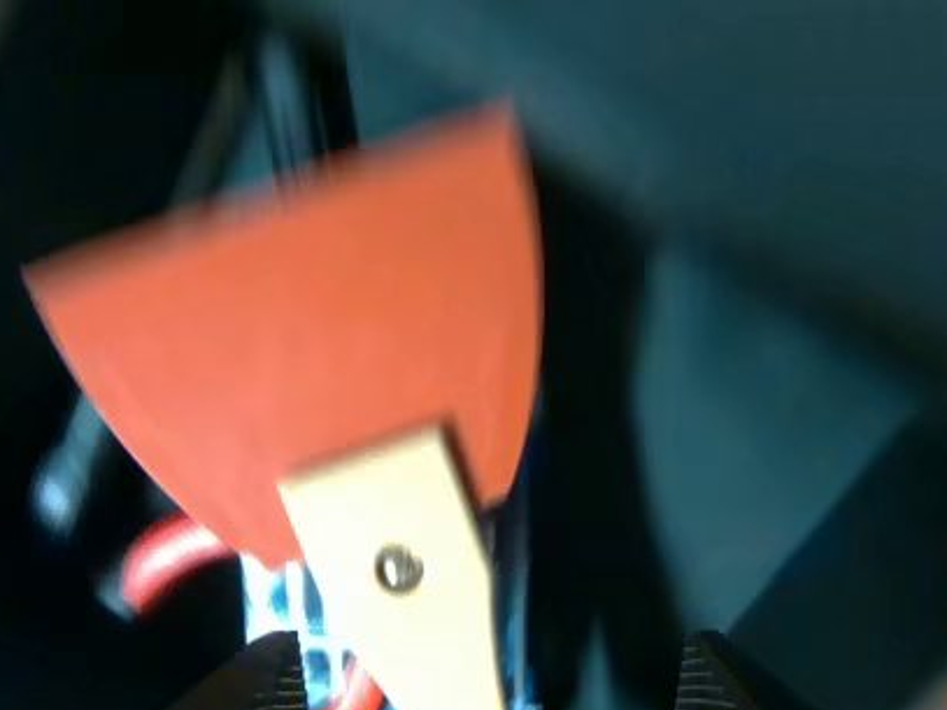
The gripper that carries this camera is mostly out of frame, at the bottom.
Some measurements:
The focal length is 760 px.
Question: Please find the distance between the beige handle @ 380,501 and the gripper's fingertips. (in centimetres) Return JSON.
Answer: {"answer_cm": 6.1}

